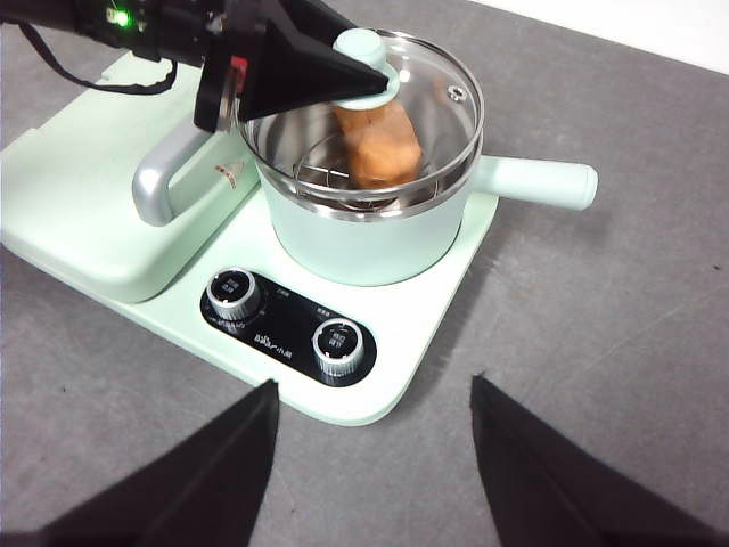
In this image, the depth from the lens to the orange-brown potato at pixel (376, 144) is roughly 343mm.
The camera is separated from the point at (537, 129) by 552mm.
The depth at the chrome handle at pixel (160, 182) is 344mm.
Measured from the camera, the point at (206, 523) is 82mm away.
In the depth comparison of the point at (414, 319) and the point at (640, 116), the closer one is the point at (414, 319).
